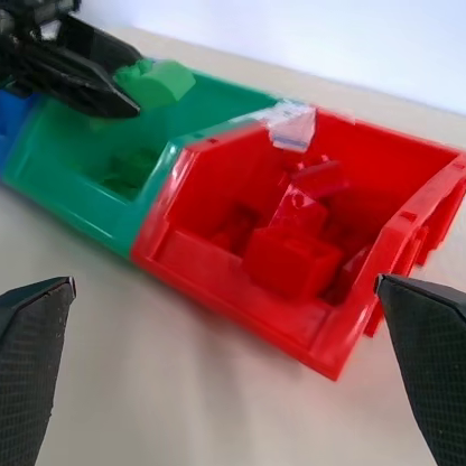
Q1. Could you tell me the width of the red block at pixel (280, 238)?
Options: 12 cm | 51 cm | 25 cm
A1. 12 cm

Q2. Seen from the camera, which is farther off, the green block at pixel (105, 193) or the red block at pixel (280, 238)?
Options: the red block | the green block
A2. the green block

